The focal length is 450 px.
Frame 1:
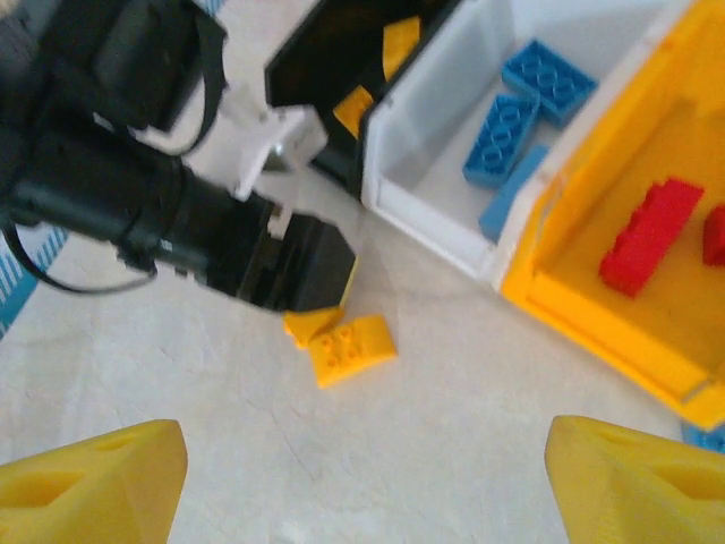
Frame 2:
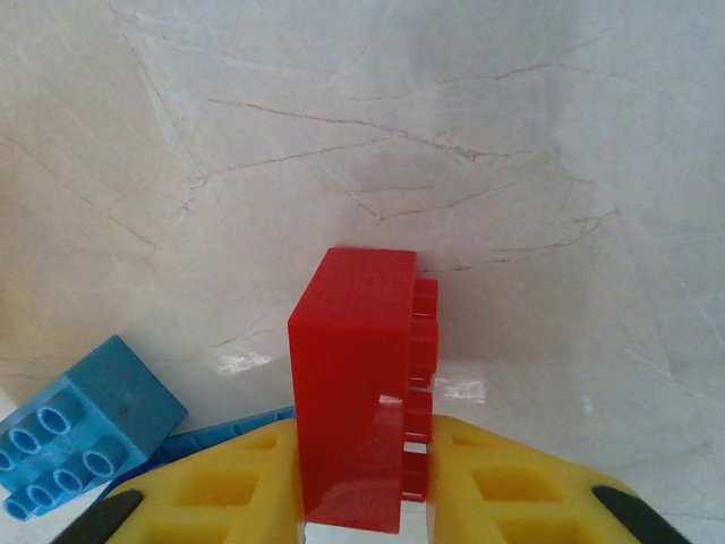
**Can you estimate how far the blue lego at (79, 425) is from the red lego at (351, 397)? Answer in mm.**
about 85 mm

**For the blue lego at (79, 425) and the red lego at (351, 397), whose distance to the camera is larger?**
the blue lego

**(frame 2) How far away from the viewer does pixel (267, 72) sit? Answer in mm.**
about 86 mm

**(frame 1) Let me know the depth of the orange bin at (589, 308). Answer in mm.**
about 231 mm

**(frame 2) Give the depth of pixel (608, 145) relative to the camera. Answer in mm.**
about 78 mm

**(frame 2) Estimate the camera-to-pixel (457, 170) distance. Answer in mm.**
about 86 mm

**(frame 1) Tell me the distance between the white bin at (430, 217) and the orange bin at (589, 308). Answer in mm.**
about 108 mm

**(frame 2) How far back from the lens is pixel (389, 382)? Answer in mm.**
about 73 mm

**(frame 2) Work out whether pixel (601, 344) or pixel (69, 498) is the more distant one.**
pixel (69, 498)

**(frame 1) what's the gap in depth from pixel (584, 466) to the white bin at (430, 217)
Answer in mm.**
about 208 mm

